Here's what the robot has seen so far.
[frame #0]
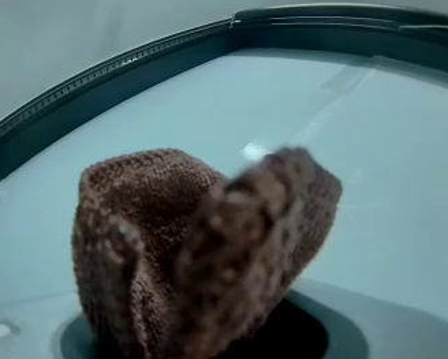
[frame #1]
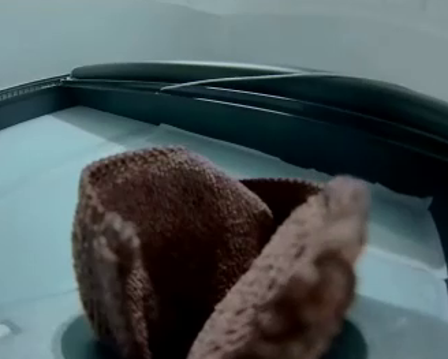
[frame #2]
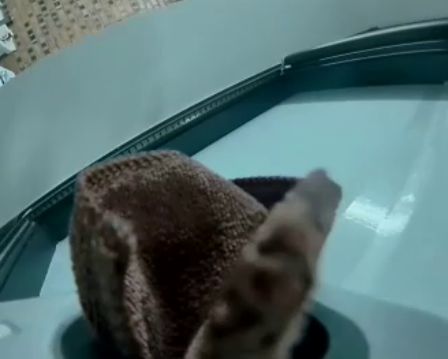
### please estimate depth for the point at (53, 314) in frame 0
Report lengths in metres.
0.106 metres

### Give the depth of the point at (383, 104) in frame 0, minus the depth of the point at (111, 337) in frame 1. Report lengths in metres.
0.157 metres

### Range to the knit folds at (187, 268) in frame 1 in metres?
0.073 metres

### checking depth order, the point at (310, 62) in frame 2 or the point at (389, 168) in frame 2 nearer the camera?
the point at (389, 168) in frame 2

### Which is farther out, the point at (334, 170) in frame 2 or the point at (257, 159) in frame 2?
the point at (257, 159) in frame 2

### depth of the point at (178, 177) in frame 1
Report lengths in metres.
0.070 metres

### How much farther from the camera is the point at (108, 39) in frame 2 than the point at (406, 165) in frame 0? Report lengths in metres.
0.248 metres

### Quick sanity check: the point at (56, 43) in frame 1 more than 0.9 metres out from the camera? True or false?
false

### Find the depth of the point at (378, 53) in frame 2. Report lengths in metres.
0.323 metres

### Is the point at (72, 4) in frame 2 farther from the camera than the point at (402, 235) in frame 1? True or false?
true

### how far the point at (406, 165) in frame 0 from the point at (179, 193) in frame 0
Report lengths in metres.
0.193 metres

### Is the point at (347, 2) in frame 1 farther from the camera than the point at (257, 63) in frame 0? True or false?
true

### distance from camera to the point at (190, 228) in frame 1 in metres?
0.072 metres

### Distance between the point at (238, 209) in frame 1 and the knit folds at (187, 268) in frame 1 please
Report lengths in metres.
0.029 metres

